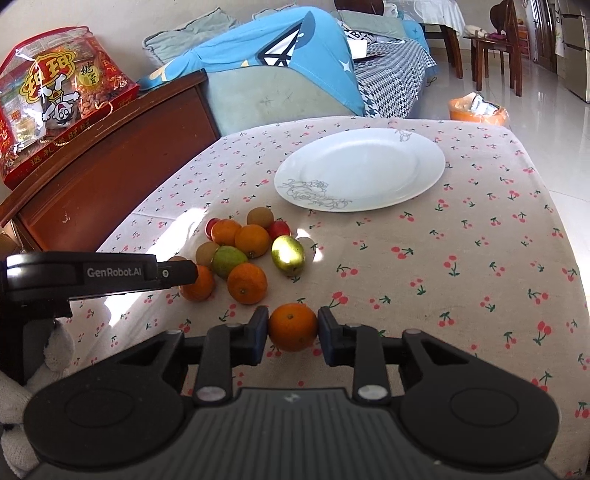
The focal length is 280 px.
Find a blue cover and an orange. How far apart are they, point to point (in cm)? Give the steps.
Blue cover: at (302, 39), depth ≈ 36.6 cm
Orange: at (246, 280), depth ≈ 20.5 cm
Offset across the image ≈ 38.0 cm
Depth offset = 36.6 - 20.5 = 16.1 cm
Straight-line distance = √(offset across the image² + depth offset²) = √(38.0² + 16.1²) = 41.3 cm
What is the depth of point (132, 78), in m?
0.67
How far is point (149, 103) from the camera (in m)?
0.40
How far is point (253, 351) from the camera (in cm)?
9.2
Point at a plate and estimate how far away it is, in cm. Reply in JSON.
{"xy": [365, 169], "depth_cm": 31.2}
